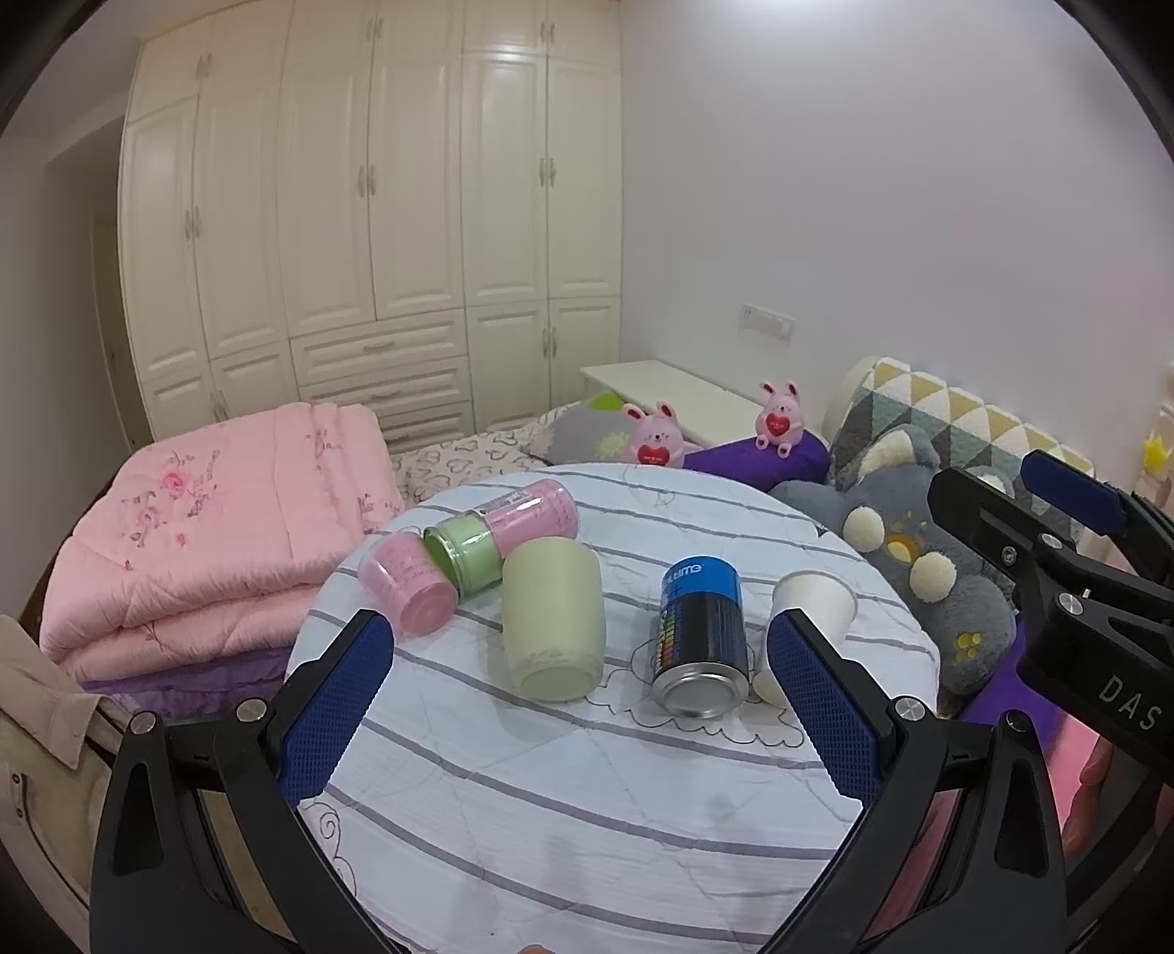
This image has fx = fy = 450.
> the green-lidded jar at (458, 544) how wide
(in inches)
2.0 in.
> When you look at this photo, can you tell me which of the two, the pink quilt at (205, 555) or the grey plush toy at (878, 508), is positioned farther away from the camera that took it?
The grey plush toy.
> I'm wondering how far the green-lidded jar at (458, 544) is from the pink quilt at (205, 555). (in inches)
24.7 in.
